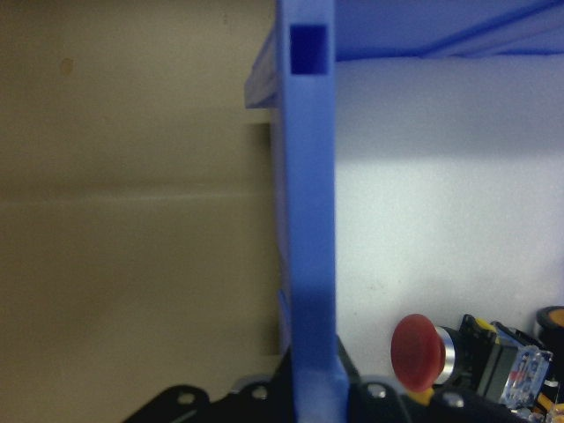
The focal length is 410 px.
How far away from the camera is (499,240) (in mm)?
269

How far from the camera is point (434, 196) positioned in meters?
0.260

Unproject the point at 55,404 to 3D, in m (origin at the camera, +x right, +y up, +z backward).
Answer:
(-0.152, -0.128, -0.269)

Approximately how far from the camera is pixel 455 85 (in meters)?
0.250

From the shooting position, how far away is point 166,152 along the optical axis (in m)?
0.253

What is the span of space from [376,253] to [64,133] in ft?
0.675

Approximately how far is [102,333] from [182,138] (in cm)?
13.8

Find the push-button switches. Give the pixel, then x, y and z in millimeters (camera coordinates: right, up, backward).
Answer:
(423,353), at (81, -84, -238)

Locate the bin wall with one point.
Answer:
(310, 229)

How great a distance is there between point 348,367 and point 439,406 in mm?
27

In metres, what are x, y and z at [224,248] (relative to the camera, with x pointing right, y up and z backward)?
(-0.040, -0.025, -0.266)

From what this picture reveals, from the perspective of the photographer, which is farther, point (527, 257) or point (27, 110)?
point (527, 257)

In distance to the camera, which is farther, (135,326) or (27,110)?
(135,326)

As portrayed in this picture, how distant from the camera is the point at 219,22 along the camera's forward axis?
245 mm

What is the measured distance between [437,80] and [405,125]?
33 millimetres

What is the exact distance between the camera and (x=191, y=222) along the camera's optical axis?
261 mm

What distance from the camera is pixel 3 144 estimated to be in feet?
0.796

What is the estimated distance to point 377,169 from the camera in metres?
0.252
